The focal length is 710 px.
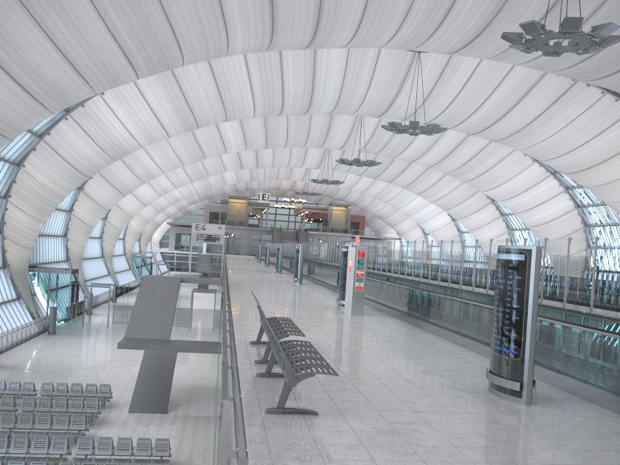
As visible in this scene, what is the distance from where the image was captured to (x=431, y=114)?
50.9 meters

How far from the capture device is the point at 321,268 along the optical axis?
34.6 metres

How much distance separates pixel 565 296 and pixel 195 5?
20349 mm

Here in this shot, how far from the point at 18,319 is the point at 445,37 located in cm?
3113

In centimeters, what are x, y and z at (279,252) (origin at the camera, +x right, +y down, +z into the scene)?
(-198, 129, 4656)

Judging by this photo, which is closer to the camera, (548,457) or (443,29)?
(548,457)

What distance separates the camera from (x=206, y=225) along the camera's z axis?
34.0 m

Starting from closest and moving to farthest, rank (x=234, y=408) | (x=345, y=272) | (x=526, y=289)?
(x=234, y=408) → (x=526, y=289) → (x=345, y=272)

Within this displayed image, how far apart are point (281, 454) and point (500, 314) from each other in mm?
4101

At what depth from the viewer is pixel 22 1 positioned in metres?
25.5

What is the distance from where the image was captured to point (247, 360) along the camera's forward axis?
10349 mm

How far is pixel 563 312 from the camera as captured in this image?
1235cm

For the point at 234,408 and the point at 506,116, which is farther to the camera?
the point at 506,116

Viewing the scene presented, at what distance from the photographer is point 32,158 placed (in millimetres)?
44421

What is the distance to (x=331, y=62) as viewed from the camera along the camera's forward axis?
44.7 meters

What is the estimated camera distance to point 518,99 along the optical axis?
4721 centimetres

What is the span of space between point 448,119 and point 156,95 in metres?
20.7

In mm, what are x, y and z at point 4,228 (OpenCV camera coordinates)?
(-19412, -210, 45942)

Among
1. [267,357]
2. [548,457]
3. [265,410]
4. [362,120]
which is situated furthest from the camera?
[362,120]

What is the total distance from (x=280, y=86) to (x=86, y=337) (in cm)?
2067

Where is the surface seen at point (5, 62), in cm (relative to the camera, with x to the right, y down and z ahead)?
(-1137, -632, 2720)

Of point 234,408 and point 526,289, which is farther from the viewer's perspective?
point 526,289

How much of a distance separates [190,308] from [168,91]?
1667cm
